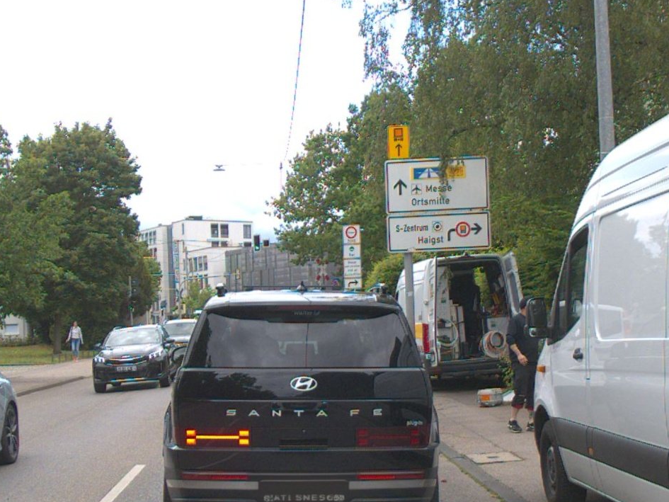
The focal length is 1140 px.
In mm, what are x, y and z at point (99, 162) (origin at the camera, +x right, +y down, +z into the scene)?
(-11962, -4287, 58269)

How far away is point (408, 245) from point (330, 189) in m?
46.0

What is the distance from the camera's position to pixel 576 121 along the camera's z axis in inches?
761

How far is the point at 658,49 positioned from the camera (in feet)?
57.9

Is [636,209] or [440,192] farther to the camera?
[440,192]

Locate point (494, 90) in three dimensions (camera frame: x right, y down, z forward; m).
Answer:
(2.93, -2.81, 21.27)

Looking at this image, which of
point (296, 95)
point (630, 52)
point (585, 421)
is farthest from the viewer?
point (296, 95)

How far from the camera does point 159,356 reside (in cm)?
2727

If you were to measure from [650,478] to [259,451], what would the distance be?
233cm

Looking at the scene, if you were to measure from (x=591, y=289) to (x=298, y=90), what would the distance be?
17.3m

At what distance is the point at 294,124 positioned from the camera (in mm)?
28821

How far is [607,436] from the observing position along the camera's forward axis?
299 inches

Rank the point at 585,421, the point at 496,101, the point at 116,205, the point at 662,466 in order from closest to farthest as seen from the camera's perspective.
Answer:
the point at 662,466 < the point at 585,421 < the point at 496,101 < the point at 116,205

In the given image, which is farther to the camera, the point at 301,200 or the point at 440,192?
the point at 301,200

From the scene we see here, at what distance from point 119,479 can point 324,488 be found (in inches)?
176

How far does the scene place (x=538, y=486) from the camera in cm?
1021

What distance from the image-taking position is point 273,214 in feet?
205

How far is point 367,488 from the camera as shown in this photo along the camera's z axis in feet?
22.8

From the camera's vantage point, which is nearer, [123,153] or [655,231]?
[655,231]

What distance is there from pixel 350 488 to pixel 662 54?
13.6 metres

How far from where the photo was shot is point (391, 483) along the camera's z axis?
7000 mm

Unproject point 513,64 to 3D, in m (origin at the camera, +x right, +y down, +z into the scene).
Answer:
(3.05, -3.02, 19.74)

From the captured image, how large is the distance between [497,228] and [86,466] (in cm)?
1402
